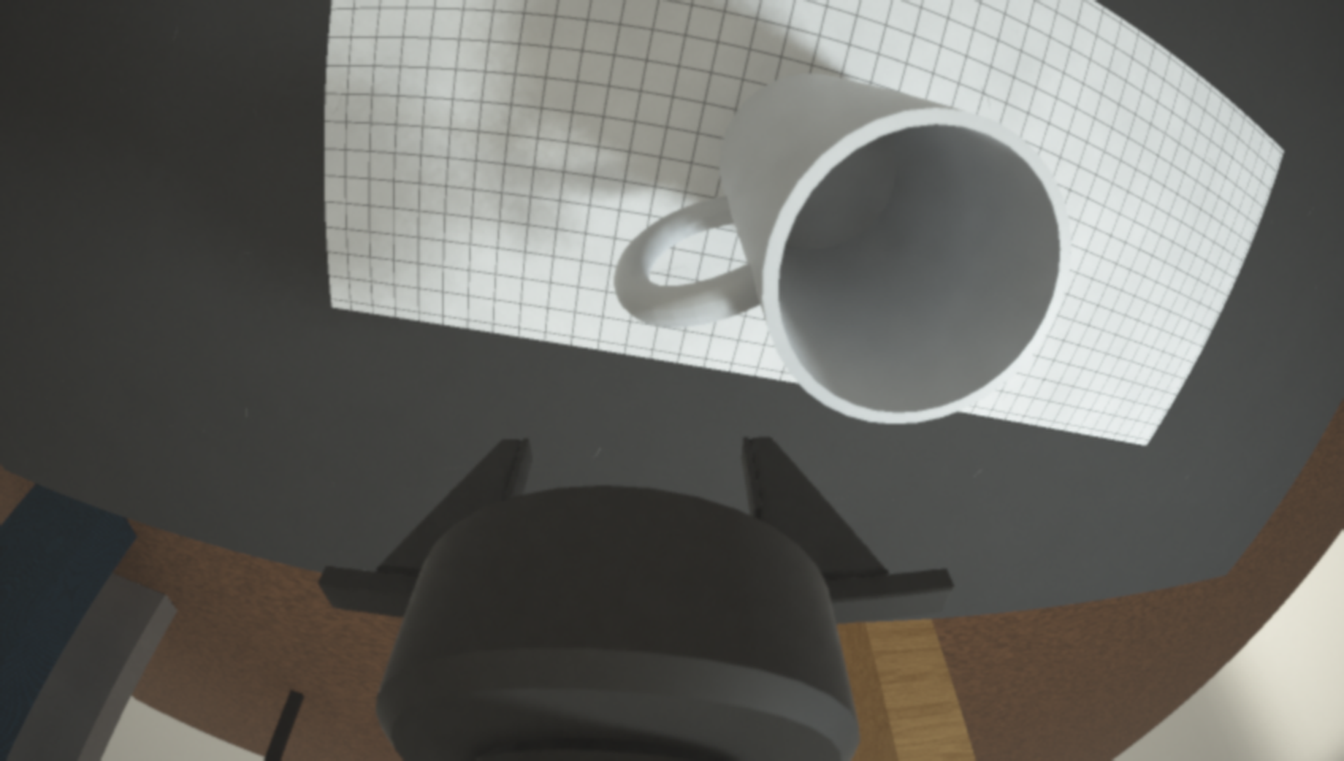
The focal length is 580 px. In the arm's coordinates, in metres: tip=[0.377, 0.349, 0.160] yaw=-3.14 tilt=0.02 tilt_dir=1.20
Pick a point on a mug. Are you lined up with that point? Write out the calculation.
Mug: at (874, 246)
Going straight down, the gripper lands at: (648, 296)
Error right in the image ≈ 0.083 m
Error up in the image ≈ 0.030 m
Image right, in the arm's axes = (cos(yaw), sin(yaw)) = (cos(-3.14), sin(-3.14)) = (-1.000, -0.002)
Image up, in the arm's axes = (-sin(yaw), cos(yaw)) = (0.002, -1.000)
Move = error right · image right + error up · image up = 0.083 · (-1.000, -0.002) + 0.030 · (0.002, -1.000) = (-0.083, -0.030) m
Goal = tip + move = (0.377, 0.349) + (-0.083, -0.030) = (0.294, 0.319) m
Length of the move = √((-0.083)² + (-0.030)²) = 0.088 m
Lined up (within 0.02 m)? 0.088 ≥ 0.02, so no
